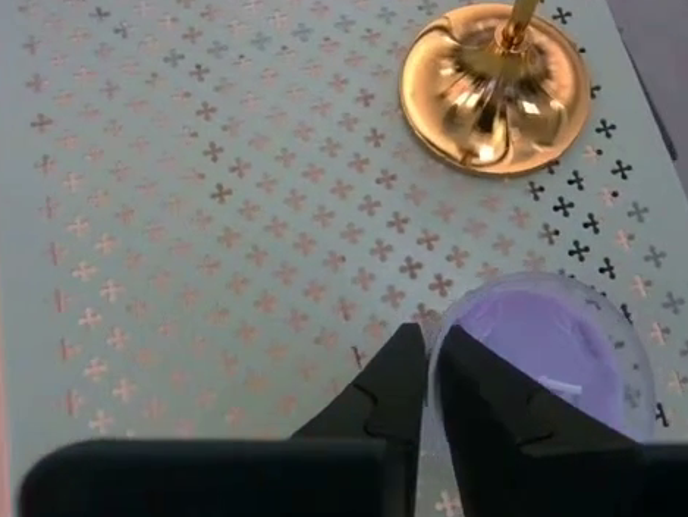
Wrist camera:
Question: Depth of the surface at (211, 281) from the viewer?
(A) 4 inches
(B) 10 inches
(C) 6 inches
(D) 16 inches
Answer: (C) 6 inches

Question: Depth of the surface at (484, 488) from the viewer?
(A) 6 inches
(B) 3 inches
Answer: (B) 3 inches

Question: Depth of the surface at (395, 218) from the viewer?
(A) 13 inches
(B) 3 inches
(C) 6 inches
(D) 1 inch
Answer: (C) 6 inches

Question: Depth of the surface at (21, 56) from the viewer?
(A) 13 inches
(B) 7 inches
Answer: (B) 7 inches

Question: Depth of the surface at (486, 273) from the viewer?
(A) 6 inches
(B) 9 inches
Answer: (A) 6 inches

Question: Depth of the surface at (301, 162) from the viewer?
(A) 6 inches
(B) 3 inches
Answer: (A) 6 inches

